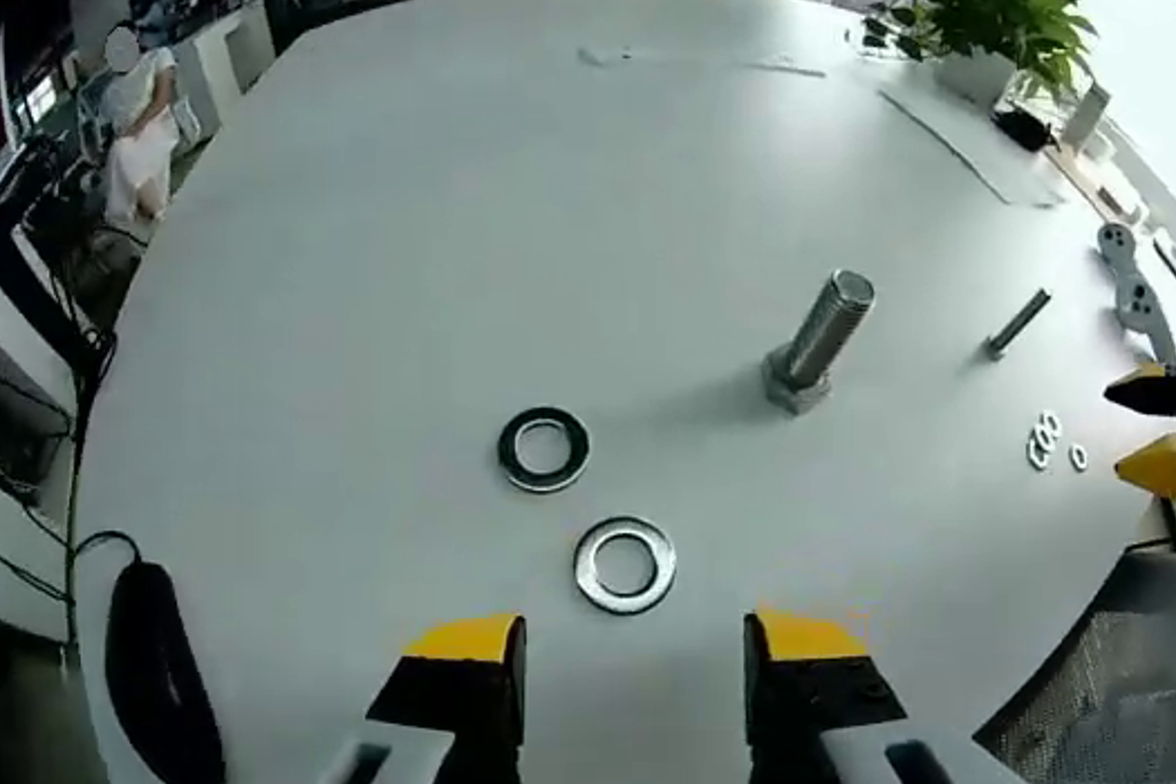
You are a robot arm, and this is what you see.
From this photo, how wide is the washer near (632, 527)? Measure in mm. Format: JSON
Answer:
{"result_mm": 37}
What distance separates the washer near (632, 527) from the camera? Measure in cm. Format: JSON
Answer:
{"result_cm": 17.3}
